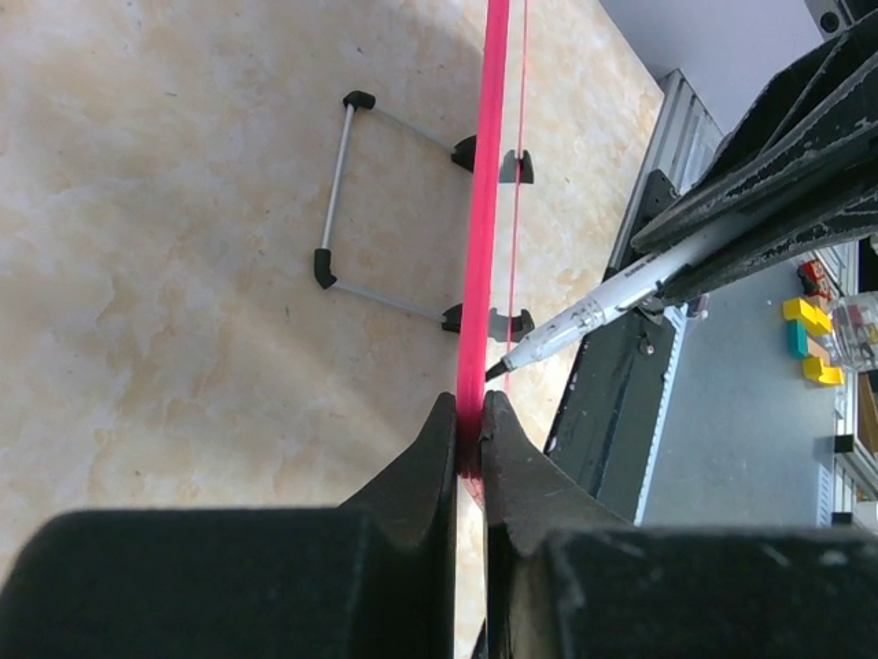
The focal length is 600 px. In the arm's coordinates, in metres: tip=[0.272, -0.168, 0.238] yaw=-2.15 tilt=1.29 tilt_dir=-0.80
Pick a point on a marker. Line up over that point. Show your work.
Marker: pixel (623, 291)
Spot straight below the gripper: (220, 478)
Offset right in the picture: about 0.030 m
Offset up in the picture: about 0.031 m
Picture right, in the arm's axes = (cos(yaw), sin(yaw)) = (cos(-2.15), sin(-2.15)) = (-0.547, -0.837)
Picture up, in the arm's axes = (-sin(yaw), cos(yaw)) = (0.837, -0.547)
Move = offset right * picture right + offset up * picture up = 0.030 * (-0.547, -0.837) + 0.031 * (0.837, -0.547) = (0.010, -0.042) m
Target = tip + move = (0.272, -0.168) + (0.010, -0.042) = (0.282, -0.210) m
Length of the move = sqrt(0.010^2 + (-0.042)^2) = 0.043 m
Lined up before the move (within 0.02 m)? 0.043 >= 0.02, so no
